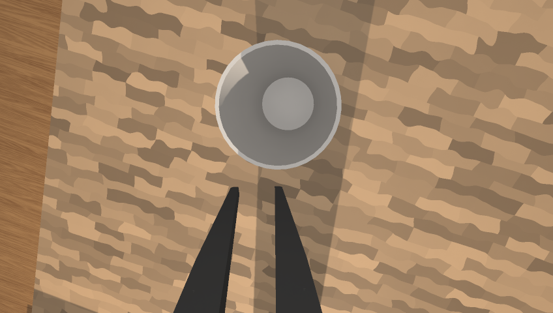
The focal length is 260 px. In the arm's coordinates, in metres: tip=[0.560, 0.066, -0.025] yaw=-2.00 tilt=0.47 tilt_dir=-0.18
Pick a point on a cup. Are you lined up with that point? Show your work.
Cup: at (278, 104)
Spot straight below the gripper: (270, 164)
Offset right in the picture ≈ -0.005 m, after correcting for the viewing angle (in raw pixels, the point is right of the landing spot)
Offset up in the picture ≈ 0.043 m
Picture right, in the arm's axes = (cos(yaw), sin(yaw)) = (cos(-2.00), sin(-2.00)) = (-0.416, -0.909)
Picture up, in the arm's axes = (-sin(yaw), cos(yaw)) = (0.909, -0.416)
Move = offset right × picture right + offset up × picture up = -0.005 × (-0.416, -0.909) + 0.043 × (0.909, -0.416) = (0.041, -0.013) m
Target = tip + move = (0.560, 0.066) + (0.041, -0.013) = (0.601, 0.053) m
Distance to move = √(0.041² + (-0.013)²) = 0.043 m
Lined up (within 0.02 m)? 0.043 ≥ 0.02, so no
